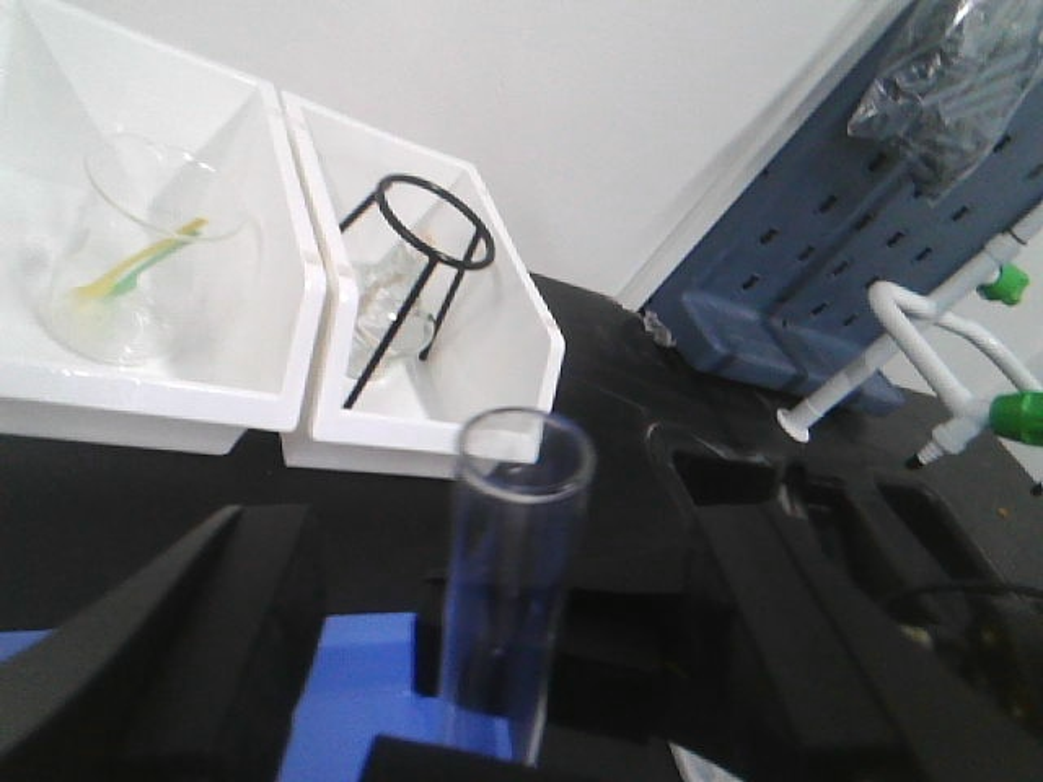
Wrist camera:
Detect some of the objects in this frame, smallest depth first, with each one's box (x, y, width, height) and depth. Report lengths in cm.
1. clear plastic cup: [440, 409, 155, 357]; 11.1 cm
2. blue mat: [0, 614, 442, 168]; 38.3 cm
3. yellow green stick: [73, 217, 134, 83]; 42.8 cm
4. white plastic bin: [0, 0, 324, 453]; 46.6 cm
5. white plastic bin: [282, 93, 282, 384]; 52.5 cm
6. clear plastic bag: [847, 0, 196, 199]; 67.4 cm
7. white green pipe: [777, 204, 266, 239]; 75.7 cm
8. blue perforated panel: [647, 36, 396, 358]; 92.1 cm

